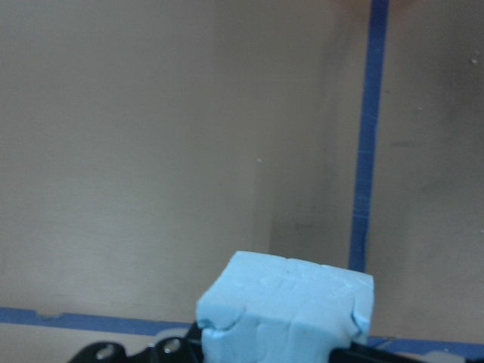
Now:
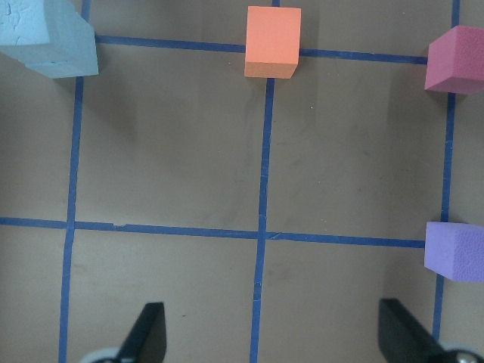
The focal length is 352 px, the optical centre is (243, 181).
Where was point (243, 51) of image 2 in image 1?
out of view
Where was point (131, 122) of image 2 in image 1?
[69, 94]
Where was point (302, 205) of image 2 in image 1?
[441, 280]
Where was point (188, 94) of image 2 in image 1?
[194, 31]
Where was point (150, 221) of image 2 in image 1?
[113, 308]
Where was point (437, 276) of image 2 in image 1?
out of view
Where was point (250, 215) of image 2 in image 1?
hidden
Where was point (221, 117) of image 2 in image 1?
[268, 84]
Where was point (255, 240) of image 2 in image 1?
hidden
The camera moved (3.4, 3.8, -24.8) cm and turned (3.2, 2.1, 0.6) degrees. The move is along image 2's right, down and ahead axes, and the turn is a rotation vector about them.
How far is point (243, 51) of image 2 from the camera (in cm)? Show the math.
Same point in image 1: out of view, so can't triangulate
Depth ≈ 45.1 cm
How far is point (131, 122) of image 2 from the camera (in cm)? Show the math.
Same point in image 1: (69, 94)
Lens distortion: small
Without the rotation = (69, 94) rotated by (-3.2, -2.1, -0.6) degrees = (54, 115)
Disparity in x = 54 - 131 = -77 px
Pixels from centre = 54 - 243 = -189 px
Depth = (focal length * move right - pixels from centre * move ahead) / disparity = (352 * 3.4 - (-189) * (-24.8)) / (-77) = (1196.8 - 4687.2) / (-77) = -3490.4 / (-77) = 45.3 cm
